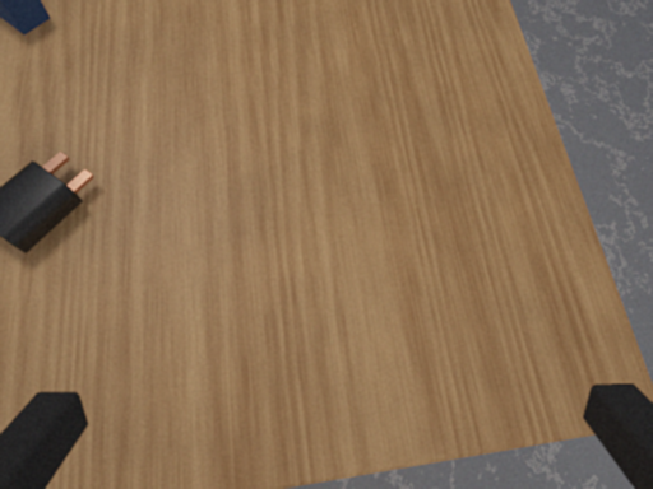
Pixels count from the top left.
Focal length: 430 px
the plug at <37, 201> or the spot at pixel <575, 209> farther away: The spot at pixel <575, 209>
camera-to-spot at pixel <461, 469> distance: 1069 mm
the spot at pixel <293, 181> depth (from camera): 319 mm
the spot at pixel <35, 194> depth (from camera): 266 mm
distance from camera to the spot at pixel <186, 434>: 251 mm
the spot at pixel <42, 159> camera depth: 300 mm
